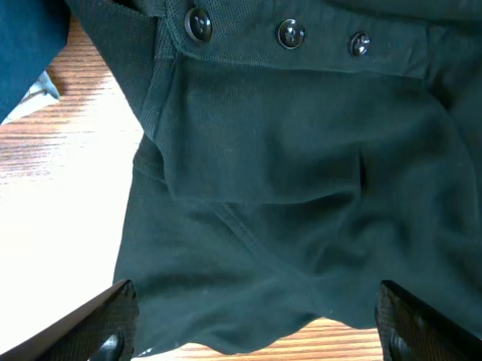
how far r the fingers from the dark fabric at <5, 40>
The gap is 4.9 in.
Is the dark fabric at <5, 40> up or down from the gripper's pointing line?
Move the gripper up.
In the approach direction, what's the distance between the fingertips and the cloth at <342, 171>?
I'd say 3.8 in.
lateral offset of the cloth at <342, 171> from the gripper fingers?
Roughly 1.9 in right.
